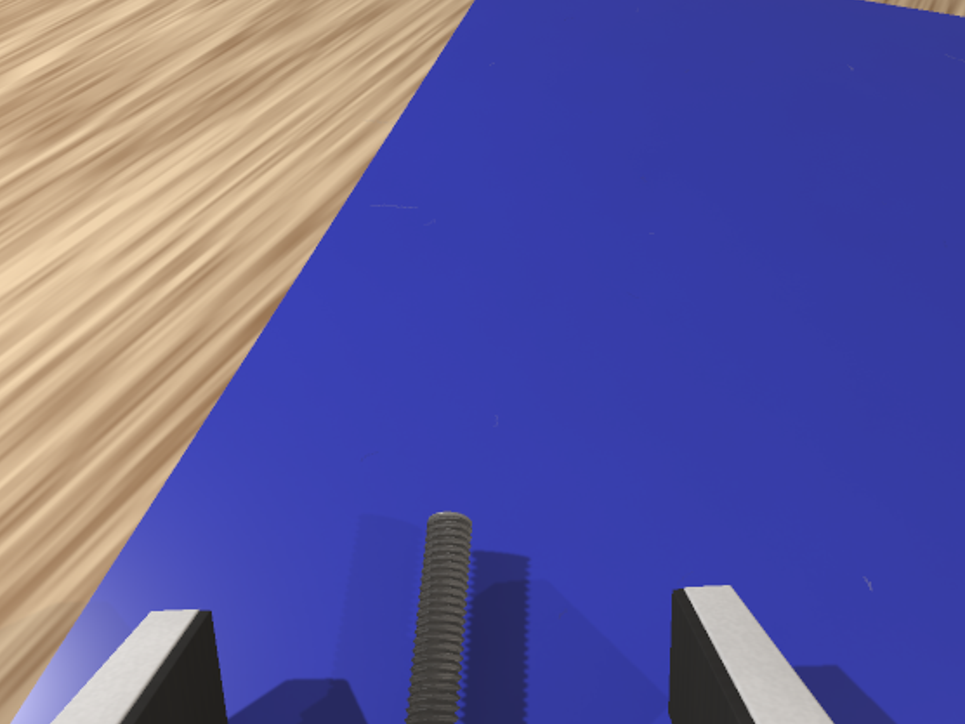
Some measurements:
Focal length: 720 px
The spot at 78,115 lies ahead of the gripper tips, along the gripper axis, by 12.8 cm.
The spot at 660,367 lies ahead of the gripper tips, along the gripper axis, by 5.9 cm.
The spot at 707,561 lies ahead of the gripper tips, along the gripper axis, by 2.4 cm.
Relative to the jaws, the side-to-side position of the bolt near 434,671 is 0.2 cm left.
